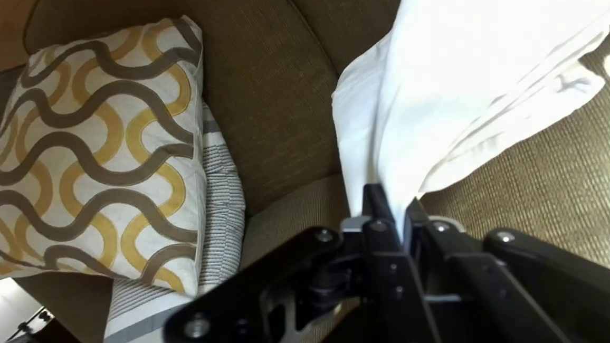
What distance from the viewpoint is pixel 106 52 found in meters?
0.62

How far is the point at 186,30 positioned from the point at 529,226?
580 millimetres

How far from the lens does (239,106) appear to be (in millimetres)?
739

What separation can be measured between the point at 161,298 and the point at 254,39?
453 mm

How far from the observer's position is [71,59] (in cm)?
63.6

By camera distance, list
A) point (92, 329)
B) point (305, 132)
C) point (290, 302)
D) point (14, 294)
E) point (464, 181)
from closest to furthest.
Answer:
point (290, 302)
point (464, 181)
point (305, 132)
point (92, 329)
point (14, 294)

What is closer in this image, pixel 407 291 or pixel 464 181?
pixel 407 291

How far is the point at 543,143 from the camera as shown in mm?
422

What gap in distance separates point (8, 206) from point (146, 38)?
34.0cm

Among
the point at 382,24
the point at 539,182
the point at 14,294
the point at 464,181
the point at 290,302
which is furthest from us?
the point at 14,294

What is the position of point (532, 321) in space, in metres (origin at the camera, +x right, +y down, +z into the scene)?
(0.046, 0.030, 0.077)

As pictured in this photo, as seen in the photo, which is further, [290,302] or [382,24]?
[382,24]

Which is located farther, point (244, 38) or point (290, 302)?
point (244, 38)

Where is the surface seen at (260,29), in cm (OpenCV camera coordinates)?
(-7.3, -23.7, 64.7)

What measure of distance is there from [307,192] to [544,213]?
1.464ft

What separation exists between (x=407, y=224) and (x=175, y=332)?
0.285ft

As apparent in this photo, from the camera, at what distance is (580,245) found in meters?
0.35

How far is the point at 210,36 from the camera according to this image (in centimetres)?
67.8

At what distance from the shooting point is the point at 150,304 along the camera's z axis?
2.073ft

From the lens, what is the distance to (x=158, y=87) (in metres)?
0.61

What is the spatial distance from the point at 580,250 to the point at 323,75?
45.8 centimetres

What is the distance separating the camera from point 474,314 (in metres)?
0.09

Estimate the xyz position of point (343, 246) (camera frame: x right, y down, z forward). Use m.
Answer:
(0.012, 0.024, 0.122)
